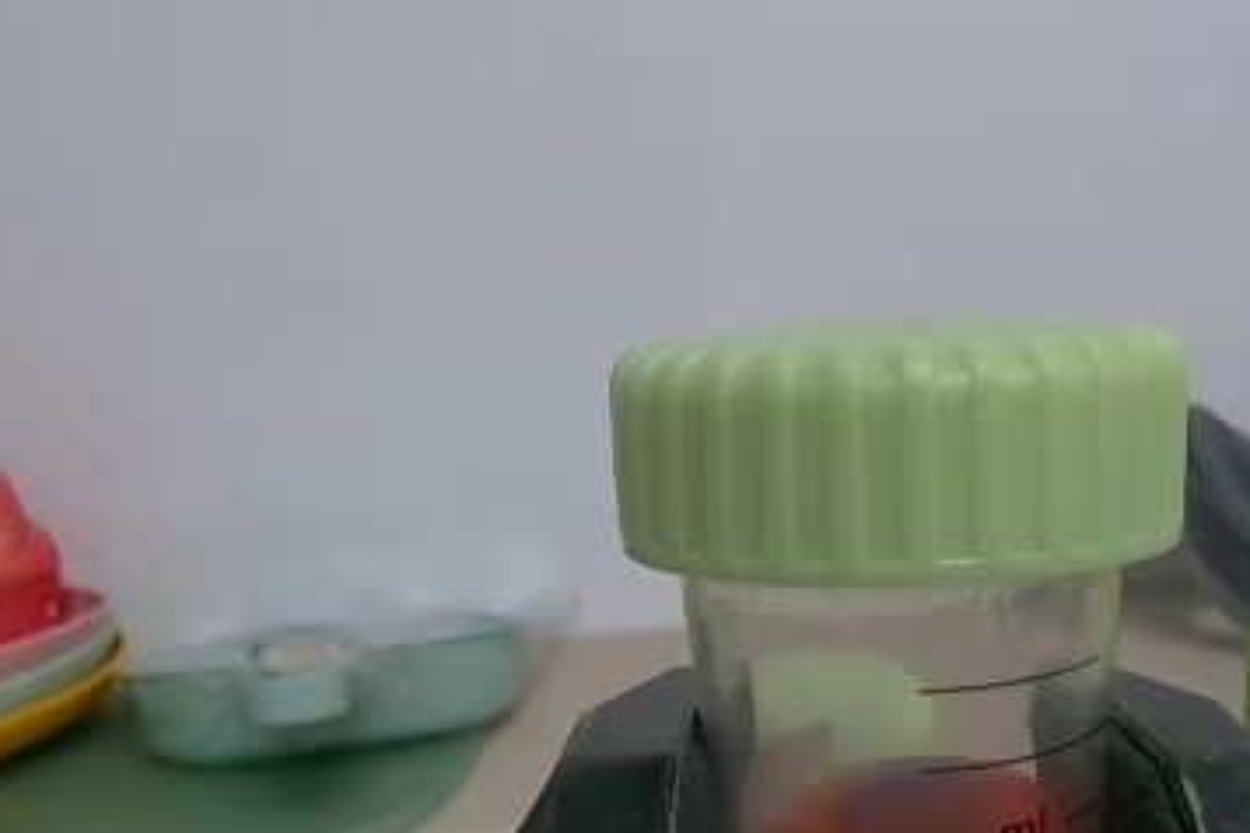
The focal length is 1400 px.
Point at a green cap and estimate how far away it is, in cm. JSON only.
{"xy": [814, 456], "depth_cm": 7.0}
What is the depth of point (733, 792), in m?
0.084
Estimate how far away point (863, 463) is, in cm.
6.9
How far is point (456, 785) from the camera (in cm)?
43.6
